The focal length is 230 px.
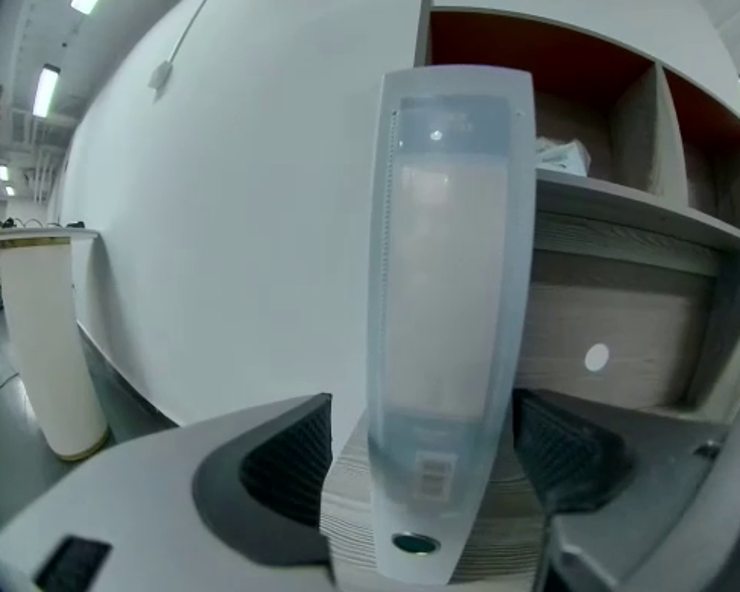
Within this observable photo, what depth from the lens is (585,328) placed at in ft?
0.85

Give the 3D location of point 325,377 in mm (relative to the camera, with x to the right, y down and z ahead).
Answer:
(-85, 151, 425)

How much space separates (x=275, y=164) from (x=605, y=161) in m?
0.58

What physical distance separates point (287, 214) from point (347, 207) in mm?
119

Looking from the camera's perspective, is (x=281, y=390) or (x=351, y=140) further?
(x=281, y=390)

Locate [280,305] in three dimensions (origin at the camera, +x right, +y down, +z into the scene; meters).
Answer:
(-0.170, 0.019, 0.436)

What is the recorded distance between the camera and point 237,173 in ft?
1.42

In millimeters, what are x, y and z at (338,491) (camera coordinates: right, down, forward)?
(-46, 222, 224)

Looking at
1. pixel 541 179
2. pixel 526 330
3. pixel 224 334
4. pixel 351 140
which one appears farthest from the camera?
pixel 224 334

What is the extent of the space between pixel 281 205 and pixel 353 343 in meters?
0.28

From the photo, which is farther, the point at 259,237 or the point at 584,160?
the point at 259,237

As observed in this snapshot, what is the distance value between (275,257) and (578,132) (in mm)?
564

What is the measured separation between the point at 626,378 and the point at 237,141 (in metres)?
0.91

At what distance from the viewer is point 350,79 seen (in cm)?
32.5

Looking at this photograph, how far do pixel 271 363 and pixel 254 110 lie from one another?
539mm

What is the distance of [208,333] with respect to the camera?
53.2 centimetres

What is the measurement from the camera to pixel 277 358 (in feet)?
1.51

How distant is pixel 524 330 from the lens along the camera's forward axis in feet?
0.96

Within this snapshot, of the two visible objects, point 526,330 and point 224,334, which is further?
point 224,334

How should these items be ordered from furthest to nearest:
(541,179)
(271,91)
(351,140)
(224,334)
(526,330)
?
(224,334), (271,91), (351,140), (526,330), (541,179)

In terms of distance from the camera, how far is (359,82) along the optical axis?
32.0 cm

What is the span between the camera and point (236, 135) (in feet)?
1.40

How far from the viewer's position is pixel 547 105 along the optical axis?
222 mm
